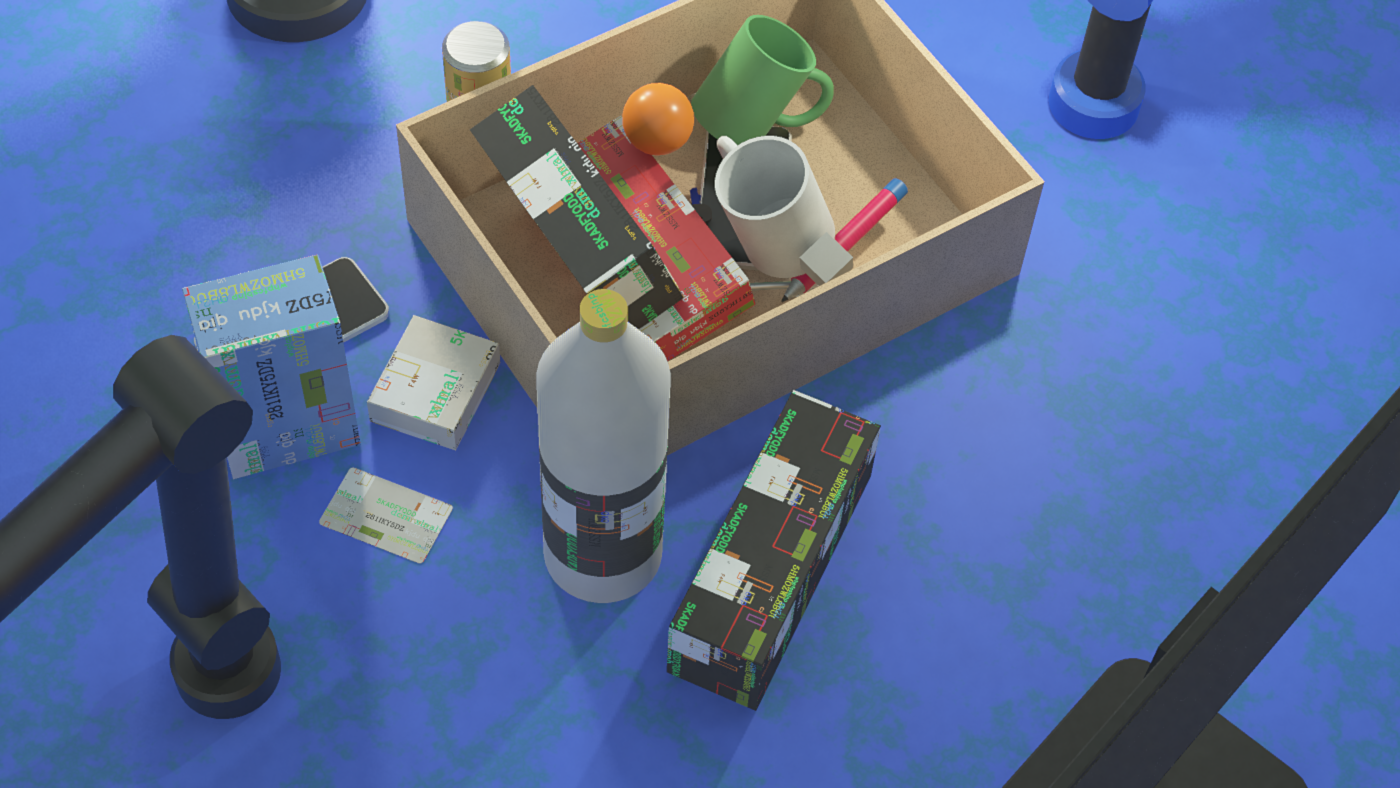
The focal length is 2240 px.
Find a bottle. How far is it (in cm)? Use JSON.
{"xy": [603, 453], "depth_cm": 146.5}
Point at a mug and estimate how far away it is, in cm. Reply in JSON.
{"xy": [759, 82], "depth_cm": 179.3}
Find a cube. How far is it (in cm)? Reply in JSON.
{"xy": [826, 260], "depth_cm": 171.5}
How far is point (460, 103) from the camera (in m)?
1.738
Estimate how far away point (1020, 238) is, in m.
1.768
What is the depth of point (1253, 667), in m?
1.486
